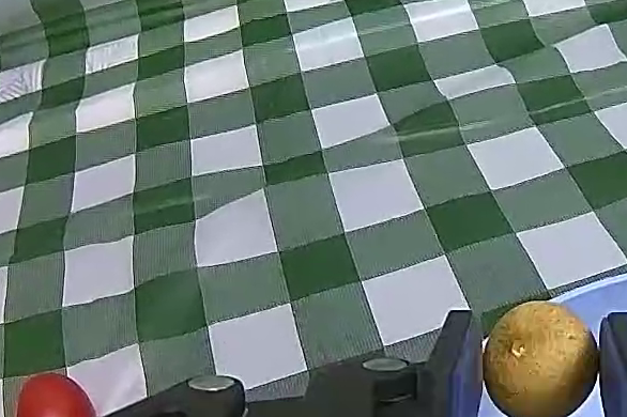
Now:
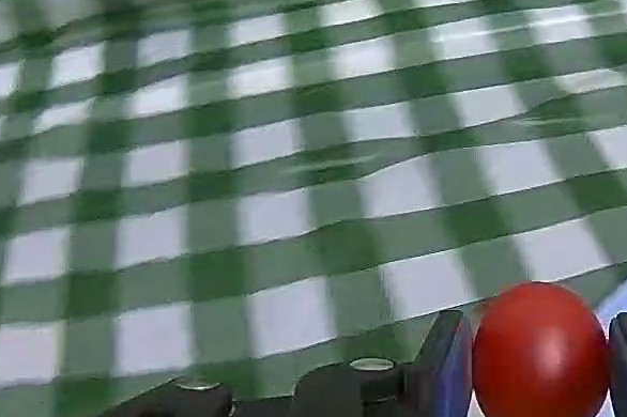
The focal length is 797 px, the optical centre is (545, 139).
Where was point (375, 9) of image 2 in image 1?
[236, 19]
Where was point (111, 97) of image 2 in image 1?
out of view
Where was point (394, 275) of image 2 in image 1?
[221, 338]
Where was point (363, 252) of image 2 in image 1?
[189, 311]
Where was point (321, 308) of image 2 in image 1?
[139, 381]
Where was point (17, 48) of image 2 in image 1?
out of view
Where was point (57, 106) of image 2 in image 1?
out of view
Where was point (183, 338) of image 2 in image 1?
out of view
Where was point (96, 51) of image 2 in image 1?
out of view
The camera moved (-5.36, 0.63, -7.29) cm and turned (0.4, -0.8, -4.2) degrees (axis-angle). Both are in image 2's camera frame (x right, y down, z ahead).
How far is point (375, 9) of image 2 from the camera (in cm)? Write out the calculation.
In image 1: (236, 19)
Lens distortion: too large to triangulate
Depth by eye: about 50.3 cm
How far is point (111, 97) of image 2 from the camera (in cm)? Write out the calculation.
In image 1: out of view, so can't triangulate
Depth by eye: about 42.4 cm
